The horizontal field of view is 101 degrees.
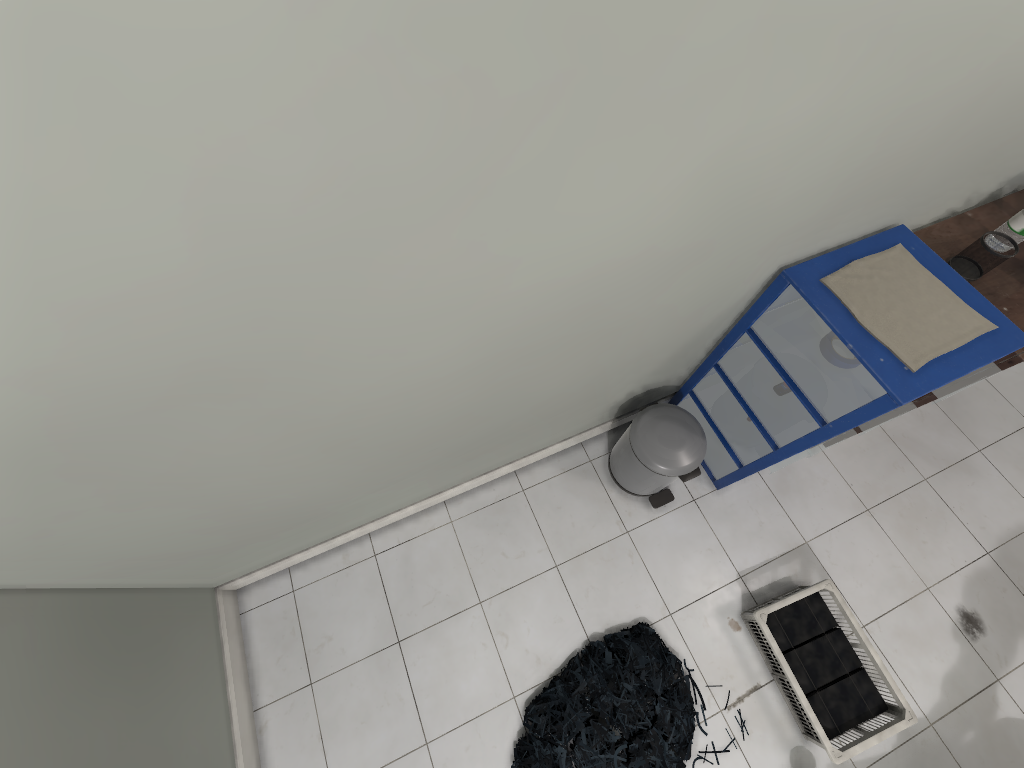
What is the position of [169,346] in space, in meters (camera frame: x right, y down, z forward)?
(-0.401, -0.044, 0.498)

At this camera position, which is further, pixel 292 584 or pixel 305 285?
pixel 292 584

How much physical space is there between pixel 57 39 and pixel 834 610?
203.5cm

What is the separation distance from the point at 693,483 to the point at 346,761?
1506 mm

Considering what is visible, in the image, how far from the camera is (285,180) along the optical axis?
39.1 cm

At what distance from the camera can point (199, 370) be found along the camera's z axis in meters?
0.55

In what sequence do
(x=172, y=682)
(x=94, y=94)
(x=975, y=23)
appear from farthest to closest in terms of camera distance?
1. (x=172, y=682)
2. (x=975, y=23)
3. (x=94, y=94)

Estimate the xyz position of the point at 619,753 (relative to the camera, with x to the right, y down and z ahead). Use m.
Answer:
(0.318, 1.092, 1.256)

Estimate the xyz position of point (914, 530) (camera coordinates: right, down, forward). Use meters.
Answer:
(1.535, 0.559, 1.620)

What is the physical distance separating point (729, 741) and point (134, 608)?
5.816 feet

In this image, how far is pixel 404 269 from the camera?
54.6 centimetres

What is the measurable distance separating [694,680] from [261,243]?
172.4 cm

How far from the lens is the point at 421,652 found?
144.2cm

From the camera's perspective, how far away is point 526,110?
429 millimetres

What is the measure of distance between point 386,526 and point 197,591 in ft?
1.96

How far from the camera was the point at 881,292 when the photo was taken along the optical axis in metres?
1.01

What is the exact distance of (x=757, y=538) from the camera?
160.5 centimetres

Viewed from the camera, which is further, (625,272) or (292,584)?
(292,584)

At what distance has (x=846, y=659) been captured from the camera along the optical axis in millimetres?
1368

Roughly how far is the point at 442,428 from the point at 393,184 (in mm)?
697

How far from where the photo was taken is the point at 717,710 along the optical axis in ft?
4.52

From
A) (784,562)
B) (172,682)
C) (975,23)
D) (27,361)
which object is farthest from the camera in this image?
(784,562)

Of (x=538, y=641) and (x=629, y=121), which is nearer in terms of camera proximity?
(x=629, y=121)
